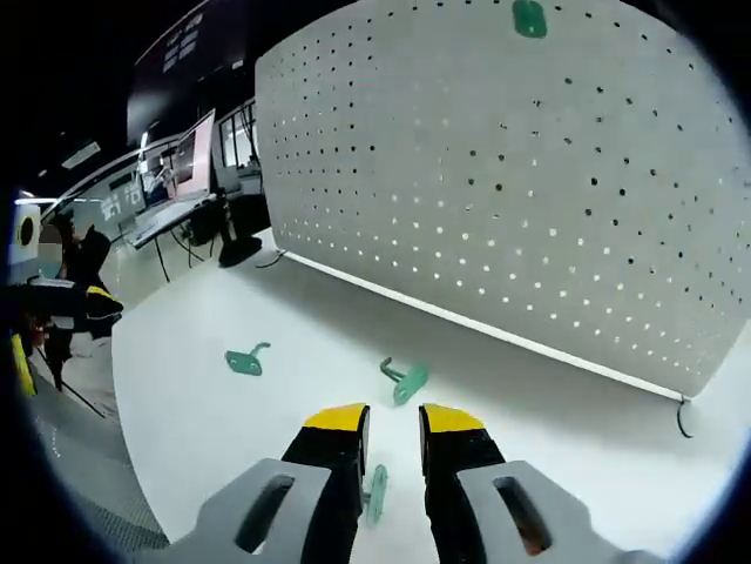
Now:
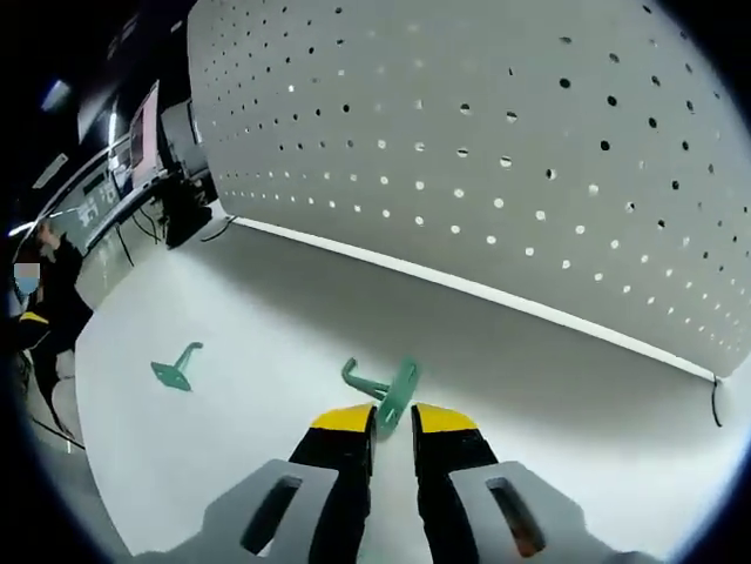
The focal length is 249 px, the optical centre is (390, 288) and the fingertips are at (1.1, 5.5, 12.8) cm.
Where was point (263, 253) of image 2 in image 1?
[312, 283]
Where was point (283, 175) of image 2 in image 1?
[329, 219]
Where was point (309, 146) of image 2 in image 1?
[351, 195]
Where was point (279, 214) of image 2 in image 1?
[324, 253]
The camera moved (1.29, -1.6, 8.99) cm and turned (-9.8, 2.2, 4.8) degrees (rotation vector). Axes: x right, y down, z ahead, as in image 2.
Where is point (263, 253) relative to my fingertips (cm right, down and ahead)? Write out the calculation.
In image 1: (312, 283)
Lens distortion: too large to triangulate
Depth by eye ≈ 24.1 cm
Right of the camera ≈ -13.7 cm
Down from the camera ≈ -3.8 cm
Offset = (right, down, depth) - fingertips = (-13.7, -3.8, 24.1) - (1.1, 5.5, 12.8) = (-14.8, -9.3, 11.3) cm
If I closed now, would that point be between the fingertips? no
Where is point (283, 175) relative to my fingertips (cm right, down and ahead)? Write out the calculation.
In image 1: (329, 219)
Lens distortion: too large to triangulate
Depth by eye ≈ 19.7 cm
Right of the camera ≈ -9.9 cm
Down from the camera ≈ -10.4 cm
Offset = (right, down, depth) - fingertips = (-9.9, -10.4, 19.7) - (1.1, 5.5, 12.8) = (-11.0, -15.9, 6.9) cm
If I closed now, would that point be between the fingertips? no
